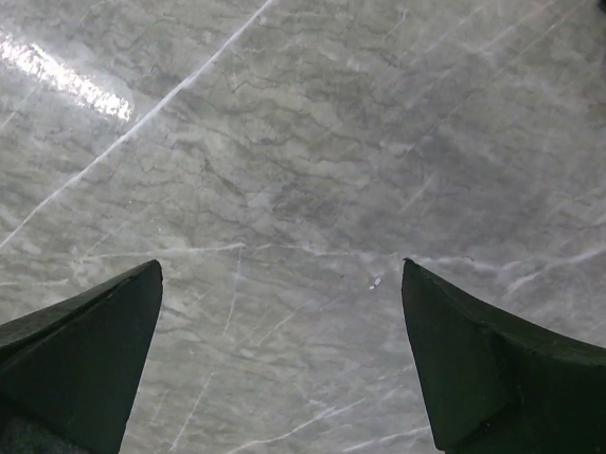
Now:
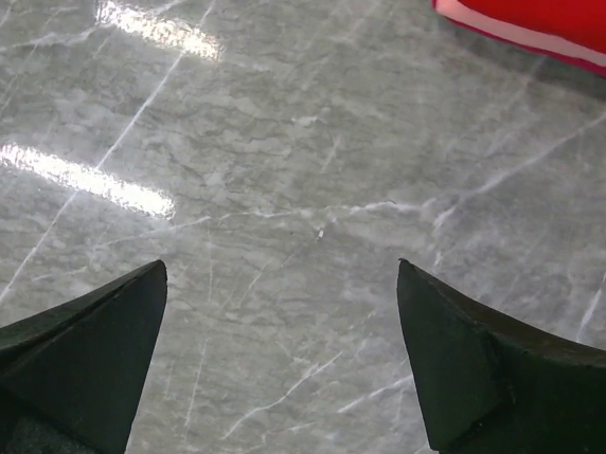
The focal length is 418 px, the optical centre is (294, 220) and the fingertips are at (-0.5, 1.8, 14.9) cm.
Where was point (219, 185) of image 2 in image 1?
[265, 209]
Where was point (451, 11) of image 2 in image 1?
out of view
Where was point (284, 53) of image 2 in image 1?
[394, 52]
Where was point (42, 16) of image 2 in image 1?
out of view
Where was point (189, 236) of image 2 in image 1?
[212, 262]
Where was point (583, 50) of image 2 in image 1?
out of view
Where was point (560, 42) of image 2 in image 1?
out of view
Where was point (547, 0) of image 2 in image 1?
out of view
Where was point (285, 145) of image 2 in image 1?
[363, 174]
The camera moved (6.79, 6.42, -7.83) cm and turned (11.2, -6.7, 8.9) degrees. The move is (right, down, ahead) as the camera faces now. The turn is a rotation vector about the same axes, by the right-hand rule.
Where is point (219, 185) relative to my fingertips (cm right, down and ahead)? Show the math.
Match in image 1: (265, 209)
Lens distortion: small
Corrected for the turn = (265, 209) rotated by (-11.2, 6.7, -8.9) degrees = (319, 292)
Disparity in y = 292 - 185 = 107 px
Pixels from centre = 292 - 220 = 72 px
Depth = (focal length × move down - pixels from centre × move ahead) / disparity = (418 × 6.42 - 72 × (-7.83)) / 107 = (2683.56 - (-563.76)) / 107 = 3247.32 / 107 = 30.3 cm
Right of the camera = (x - centre x) × depth / focal length = (219 - 294) × 30.3 / 418 = -5.4 cm
Down from the camera = (y - centre y) × depth / focal length = (185 - 220) × 30.3 / 418 = -2.5 cm
From the fingertips = (right, down, depth) - fingertips = (-5.4, -2.5, 30.3) - (-0.5, 1.8, 14.9) = (-4.9, -4.3, 15.4) cm
If I closed now, would that point be between the fingertips? no
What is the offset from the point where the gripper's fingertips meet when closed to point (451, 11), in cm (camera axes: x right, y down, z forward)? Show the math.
Match in image 1: out of view, so can't triangulate
Estimated depth ≈ 22.7 cm
Right of the camera ≈ 8.6 cm
Down from the camera ≈ -11.5 cm
From the fingertips = (right, down, depth) - fingertips = (8.6, -11.5, 22.7) - (-0.5, 1.8, 14.9) = (9.1, -13.3, 7.8) cm
If I closed now, would that point be between the fingertips? no
